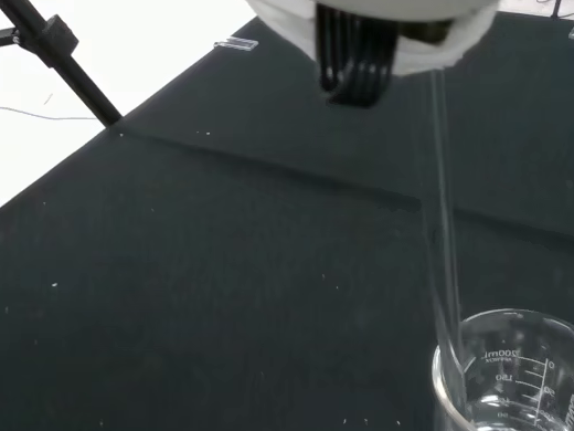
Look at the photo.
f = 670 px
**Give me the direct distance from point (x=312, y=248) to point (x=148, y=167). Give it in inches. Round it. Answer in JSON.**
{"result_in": 7}

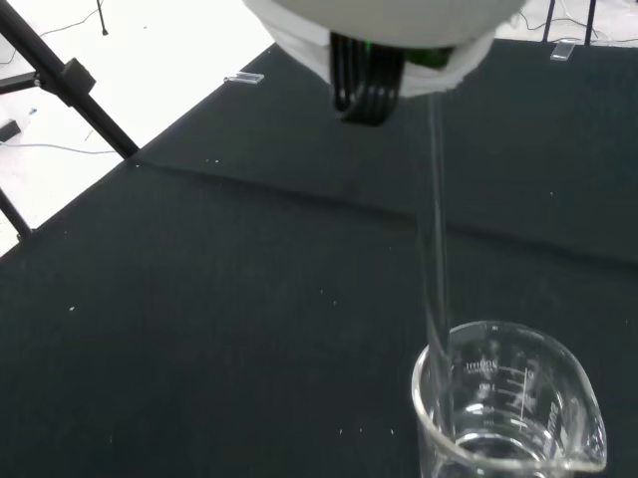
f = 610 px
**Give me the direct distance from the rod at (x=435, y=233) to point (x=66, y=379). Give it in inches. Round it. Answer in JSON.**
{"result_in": 11}

